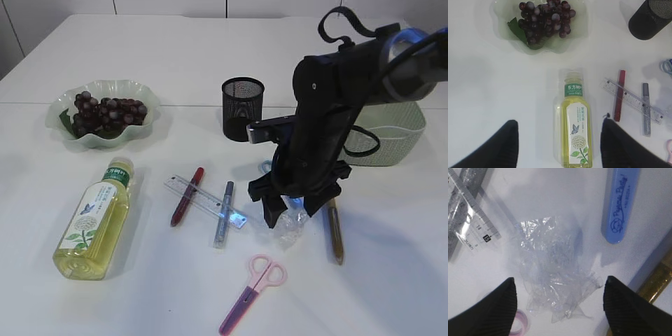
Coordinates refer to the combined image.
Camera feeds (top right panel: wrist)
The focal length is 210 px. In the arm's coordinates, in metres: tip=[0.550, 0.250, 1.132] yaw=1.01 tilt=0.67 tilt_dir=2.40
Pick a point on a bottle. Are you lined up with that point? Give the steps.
Bottle: at (577, 129)
Going straight down, the gripper lands at: (534, 139)
Offset right in the picture ~ 0.083 m
Offset up in the picture ~ 0.019 m
Picture right, in the arm's axes = (cos(yaw), sin(yaw)) = (cos(1.01), sin(1.01)) = (0.532, 0.847)
Picture up, in the arm's axes = (-sin(yaw), cos(yaw)) = (-0.847, 0.532)
Move = offset right * picture right + offset up * picture up = 0.083 * (0.532, 0.847) + 0.019 * (-0.847, 0.532) = (0.028, 0.080) m
New position = tip + move = (0.550, 0.250) + (0.028, 0.080) = (0.578, 0.330) m
Length of the move = sqrt(0.028**2 + 0.080**2) = 0.085 m
Lined up (within 0.02 m)? 0.085 >= 0.02, so no
